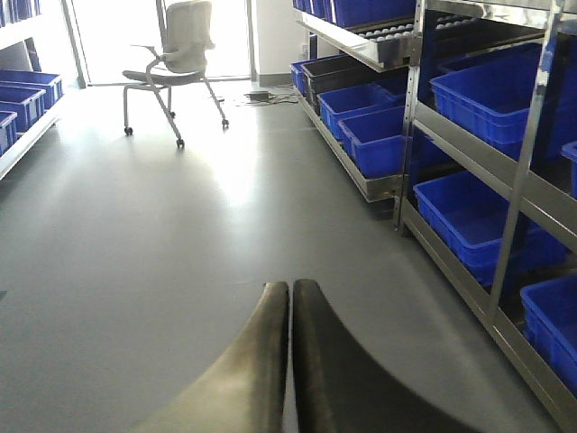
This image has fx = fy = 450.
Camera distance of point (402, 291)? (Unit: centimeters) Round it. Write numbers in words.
one hundred fifty-five centimetres

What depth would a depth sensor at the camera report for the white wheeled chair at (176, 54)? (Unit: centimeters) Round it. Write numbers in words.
two hundred seventy-six centimetres

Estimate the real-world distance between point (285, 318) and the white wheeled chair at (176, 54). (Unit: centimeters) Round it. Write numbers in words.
two hundred ninety-one centimetres

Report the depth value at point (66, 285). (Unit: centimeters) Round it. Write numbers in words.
one hundred sixty-four centimetres

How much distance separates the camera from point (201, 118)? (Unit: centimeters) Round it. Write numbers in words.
three hundred forty-two centimetres

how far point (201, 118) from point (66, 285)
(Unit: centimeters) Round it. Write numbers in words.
two hundred two centimetres

